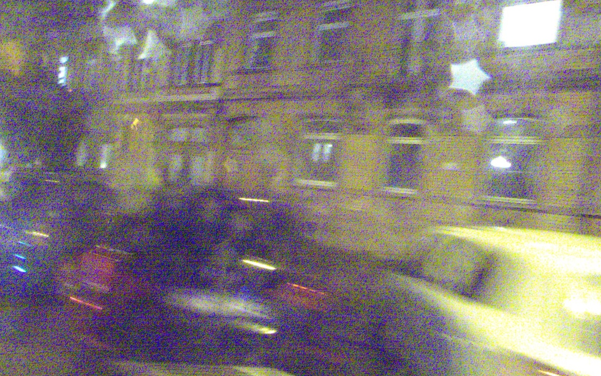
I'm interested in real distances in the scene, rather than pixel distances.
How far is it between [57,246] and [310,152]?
1131 cm

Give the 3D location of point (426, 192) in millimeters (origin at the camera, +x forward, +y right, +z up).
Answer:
(11066, 3418, -130)

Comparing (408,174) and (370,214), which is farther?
(408,174)

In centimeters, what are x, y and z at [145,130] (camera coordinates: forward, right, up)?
(1681, -661, 234)

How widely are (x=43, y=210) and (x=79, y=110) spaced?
1716 cm

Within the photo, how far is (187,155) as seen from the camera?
52.0 ft

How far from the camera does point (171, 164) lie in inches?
645

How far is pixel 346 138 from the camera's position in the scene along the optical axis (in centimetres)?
1234

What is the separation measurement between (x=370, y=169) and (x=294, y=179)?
265cm

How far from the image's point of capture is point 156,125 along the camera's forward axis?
53.5 feet

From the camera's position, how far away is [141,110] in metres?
16.9

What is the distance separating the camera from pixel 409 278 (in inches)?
143

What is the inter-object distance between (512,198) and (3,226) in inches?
415

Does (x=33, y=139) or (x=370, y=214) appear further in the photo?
(x=33, y=139)

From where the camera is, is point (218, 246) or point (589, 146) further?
point (589, 146)

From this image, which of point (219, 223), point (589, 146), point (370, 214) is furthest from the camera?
point (370, 214)

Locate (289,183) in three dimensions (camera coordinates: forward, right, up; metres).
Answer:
(13.13, -0.38, 0.13)

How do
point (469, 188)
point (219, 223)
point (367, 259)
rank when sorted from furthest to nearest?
point (469, 188) > point (367, 259) > point (219, 223)

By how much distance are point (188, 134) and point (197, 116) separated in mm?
2376

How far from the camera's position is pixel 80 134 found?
19539 mm

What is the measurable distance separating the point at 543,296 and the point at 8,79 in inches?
802

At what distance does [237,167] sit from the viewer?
15.6m

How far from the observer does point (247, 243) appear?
2.50m
